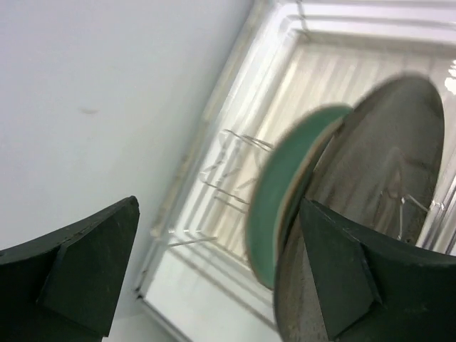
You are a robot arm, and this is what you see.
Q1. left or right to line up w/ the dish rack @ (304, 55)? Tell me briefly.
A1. Relative to the end effector, the dish rack @ (304, 55) falls on the right.

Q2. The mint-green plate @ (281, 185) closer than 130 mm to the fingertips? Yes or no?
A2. yes

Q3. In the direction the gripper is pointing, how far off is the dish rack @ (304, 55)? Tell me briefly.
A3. To be level with the dish rack @ (304, 55), the gripper must still advance 37.8 cm.

